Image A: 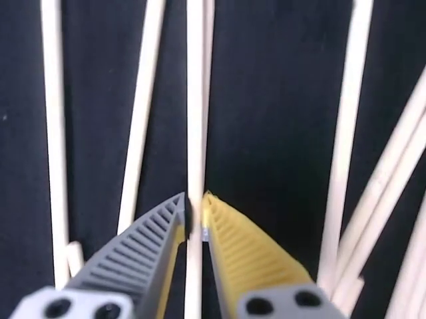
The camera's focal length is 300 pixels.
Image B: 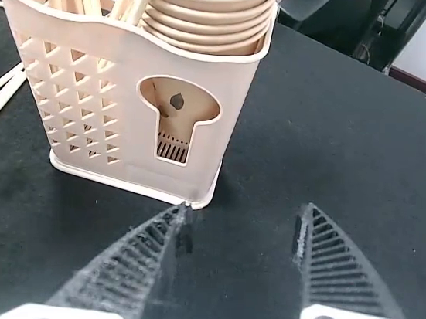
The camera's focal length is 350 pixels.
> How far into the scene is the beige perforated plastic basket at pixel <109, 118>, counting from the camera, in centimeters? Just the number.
22.8
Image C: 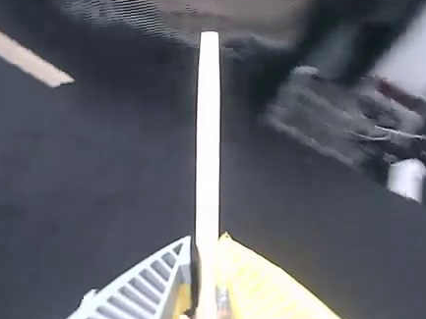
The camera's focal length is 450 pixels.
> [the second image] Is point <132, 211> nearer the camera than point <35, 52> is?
nope
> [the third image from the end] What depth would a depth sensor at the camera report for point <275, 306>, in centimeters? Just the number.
7.3
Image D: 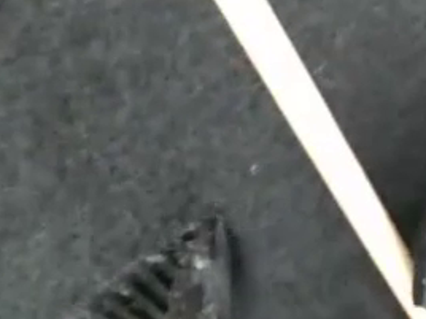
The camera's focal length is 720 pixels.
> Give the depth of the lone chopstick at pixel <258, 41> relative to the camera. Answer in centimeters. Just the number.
11.2
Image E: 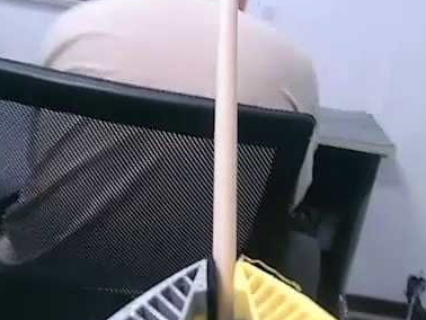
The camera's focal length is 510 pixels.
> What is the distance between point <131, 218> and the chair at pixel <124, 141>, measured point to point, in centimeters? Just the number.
9.5
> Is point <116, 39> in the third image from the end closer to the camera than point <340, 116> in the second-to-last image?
nope
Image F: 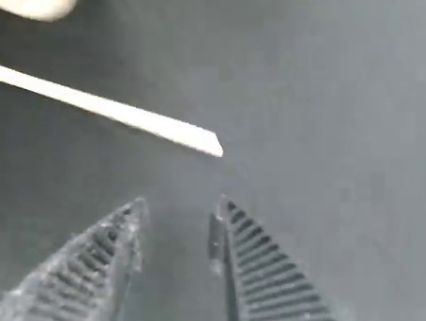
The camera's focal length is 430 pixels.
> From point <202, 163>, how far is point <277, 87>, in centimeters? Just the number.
6.5
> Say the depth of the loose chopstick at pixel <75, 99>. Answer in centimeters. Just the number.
17.9
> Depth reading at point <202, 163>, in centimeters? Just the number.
20.3
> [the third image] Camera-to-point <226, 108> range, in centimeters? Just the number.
54.7
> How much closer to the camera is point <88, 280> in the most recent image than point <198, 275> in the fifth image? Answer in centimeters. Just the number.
2.6
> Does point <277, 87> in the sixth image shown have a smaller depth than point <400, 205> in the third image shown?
yep
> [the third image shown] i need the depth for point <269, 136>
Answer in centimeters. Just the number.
54.9
